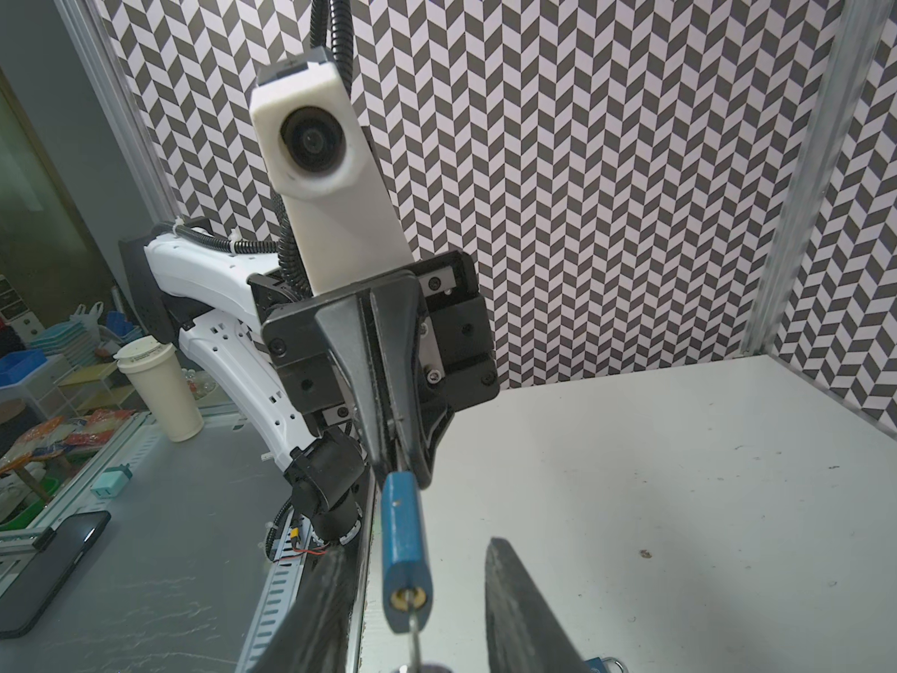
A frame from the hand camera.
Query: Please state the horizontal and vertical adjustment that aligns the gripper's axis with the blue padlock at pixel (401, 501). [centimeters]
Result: left: 0.0 cm, then up: 2.3 cm
